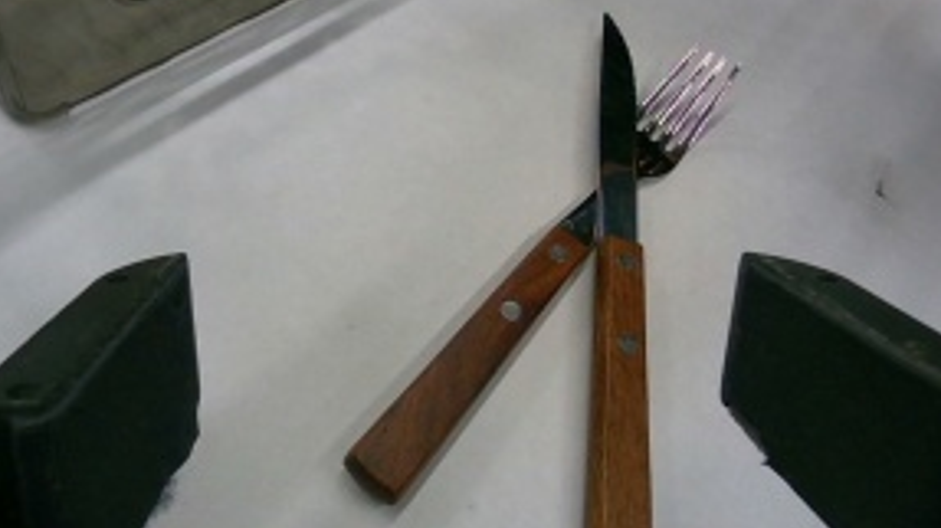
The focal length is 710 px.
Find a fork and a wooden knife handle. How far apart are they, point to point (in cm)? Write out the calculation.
Fork: pixel (398, 447), depth ≈ 17.2 cm
Wooden knife handle: pixel (618, 470), depth ≈ 18.0 cm
Gap in the image plane ≈ 5.6 cm
Depth gap = 18.0 - 17.2 = 0.8 cm
Distance = √(gap in the image plane² + depth gap²) = √(5.6² + 0.8²) = 5.7 cm
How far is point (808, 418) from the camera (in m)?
0.083
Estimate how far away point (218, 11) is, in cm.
23.2
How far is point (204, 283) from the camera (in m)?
0.195
